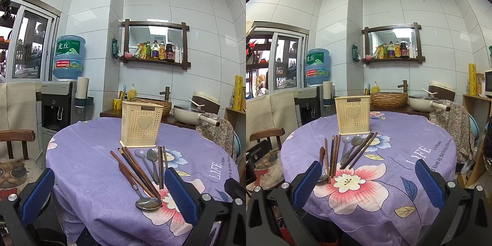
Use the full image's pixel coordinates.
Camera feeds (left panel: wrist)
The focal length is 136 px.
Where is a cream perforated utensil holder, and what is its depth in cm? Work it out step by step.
Position in the image: (141, 126)
Endpoints: (121, 123), (159, 126)
Span in pixels = √((159 - 121)² + (126 - 123)²) = 38 px
Actual span ≈ 13.8 cm
Depth = focal length × actual span / span in pixels = 136 × 13.8 / 38 = 49.4 cm
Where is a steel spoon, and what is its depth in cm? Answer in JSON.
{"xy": [153, 161], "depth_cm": 37.9}
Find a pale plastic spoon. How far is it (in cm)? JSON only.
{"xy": [141, 155], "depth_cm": 40.4}
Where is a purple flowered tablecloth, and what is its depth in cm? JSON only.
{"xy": [91, 176], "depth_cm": 29.8}
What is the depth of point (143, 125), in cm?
45.7
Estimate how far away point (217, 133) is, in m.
0.807
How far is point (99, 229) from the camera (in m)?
0.201
